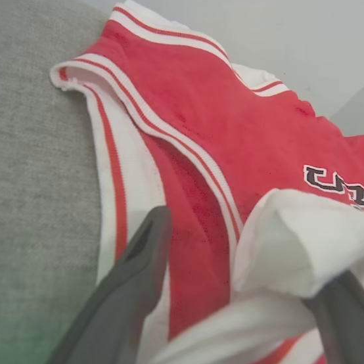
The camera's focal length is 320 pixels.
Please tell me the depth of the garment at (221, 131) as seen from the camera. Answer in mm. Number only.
173
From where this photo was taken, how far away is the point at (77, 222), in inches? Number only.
4.3
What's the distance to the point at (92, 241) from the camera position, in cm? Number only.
10.8
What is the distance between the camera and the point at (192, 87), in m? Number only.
0.184
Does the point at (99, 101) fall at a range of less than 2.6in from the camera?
no
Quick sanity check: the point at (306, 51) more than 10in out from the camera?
yes
